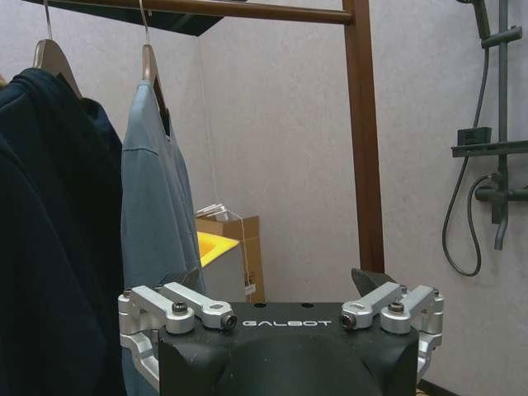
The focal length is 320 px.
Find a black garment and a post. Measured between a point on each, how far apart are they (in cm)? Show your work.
Black garment: at (61, 264), depth: about 31.3 cm
Post: at (358, 45), depth: about 64.6 cm
Difference across the image: about 54.1 cm
Depth difference = 64.6 - 31.3 = 33.3 cm
Distance = sqrt(difference across the image^2 + depth difference^2) = sqrt(54.1^2 + 33.3^2) = 63.5 cm
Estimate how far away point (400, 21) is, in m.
1.395
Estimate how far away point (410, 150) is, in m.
1.443
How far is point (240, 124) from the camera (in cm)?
238.1
